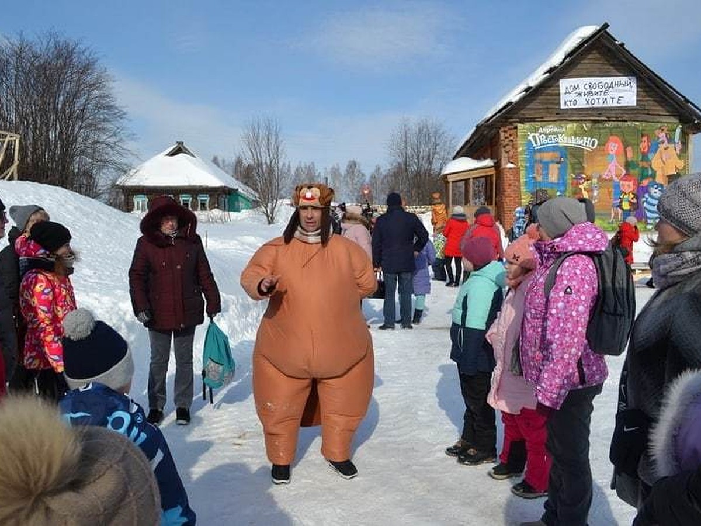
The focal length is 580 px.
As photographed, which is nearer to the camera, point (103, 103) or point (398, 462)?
point (398, 462)

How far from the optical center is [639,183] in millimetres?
19984

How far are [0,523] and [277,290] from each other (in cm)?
263

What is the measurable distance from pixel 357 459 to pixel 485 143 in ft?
67.6

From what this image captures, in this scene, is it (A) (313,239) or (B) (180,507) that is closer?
(B) (180,507)

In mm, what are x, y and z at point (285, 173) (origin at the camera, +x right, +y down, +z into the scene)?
(-3561, -4870, 31766)

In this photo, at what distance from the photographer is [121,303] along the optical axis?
7391 mm

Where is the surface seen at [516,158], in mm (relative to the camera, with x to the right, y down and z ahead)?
(5685, -3587, 19875)

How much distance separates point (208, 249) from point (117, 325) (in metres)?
7.12

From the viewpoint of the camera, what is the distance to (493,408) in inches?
157

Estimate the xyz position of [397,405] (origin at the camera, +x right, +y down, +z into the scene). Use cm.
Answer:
(43, 131, 536)

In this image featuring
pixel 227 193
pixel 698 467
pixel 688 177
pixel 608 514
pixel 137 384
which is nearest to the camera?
pixel 698 467

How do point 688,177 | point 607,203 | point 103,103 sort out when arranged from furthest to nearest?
point 103,103
point 607,203
point 688,177

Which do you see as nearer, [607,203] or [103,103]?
[607,203]

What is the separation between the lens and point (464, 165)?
2264 cm

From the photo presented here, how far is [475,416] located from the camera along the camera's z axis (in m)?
4.03

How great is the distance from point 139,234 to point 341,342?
32.2 feet

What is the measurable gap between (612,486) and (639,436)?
1.58 feet

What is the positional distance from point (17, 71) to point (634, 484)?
35382 millimetres

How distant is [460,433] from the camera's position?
4641 millimetres

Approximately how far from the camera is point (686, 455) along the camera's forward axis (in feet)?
4.39

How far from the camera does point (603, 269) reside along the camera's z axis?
265 cm

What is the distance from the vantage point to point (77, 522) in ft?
3.70
